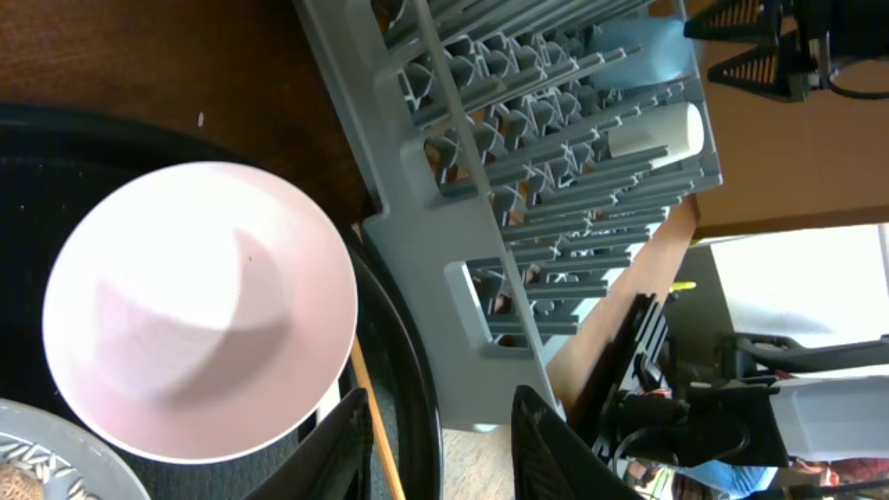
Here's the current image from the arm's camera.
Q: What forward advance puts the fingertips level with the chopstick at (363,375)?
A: 13.7 centimetres
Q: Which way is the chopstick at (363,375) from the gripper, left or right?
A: Left
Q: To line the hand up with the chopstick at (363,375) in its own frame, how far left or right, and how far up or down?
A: 4.8 centimetres to the left, 11.2 centimetres down
